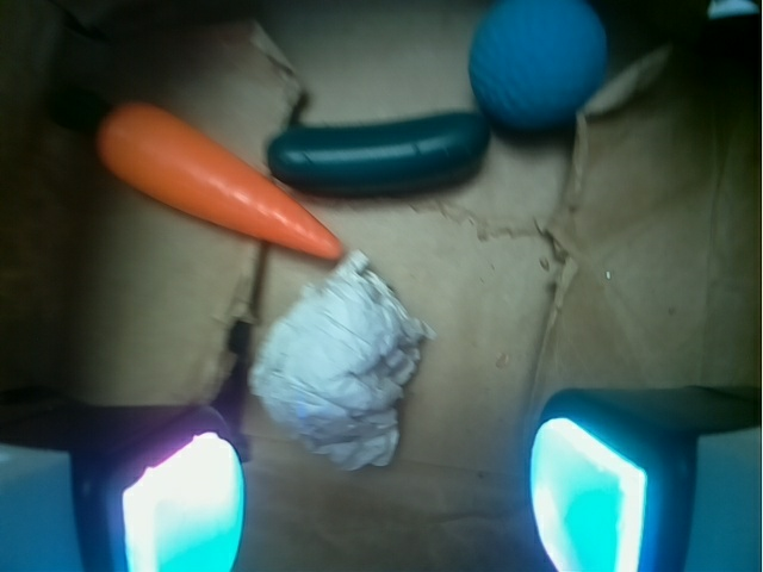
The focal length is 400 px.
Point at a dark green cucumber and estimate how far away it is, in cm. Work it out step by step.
Position in the image: (379, 150)
Edge pixels: (268, 165), (486, 148)
Apparent span = sqrt((486 - 268)**2 + (165 - 148)**2) = 219 px
Physical span ~ 7.1 cm
Distance from the camera = focal length * physical span / apparent span = 400 * 7.1 / 219 = 13.0 cm
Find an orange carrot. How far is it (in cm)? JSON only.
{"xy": [210, 179], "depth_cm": 12.6}
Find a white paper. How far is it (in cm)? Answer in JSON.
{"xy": [339, 365], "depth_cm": 9.7}
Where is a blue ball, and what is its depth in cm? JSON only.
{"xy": [537, 60], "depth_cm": 10.5}
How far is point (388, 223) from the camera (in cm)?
14.1
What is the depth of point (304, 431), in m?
0.108
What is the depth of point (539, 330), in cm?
13.3
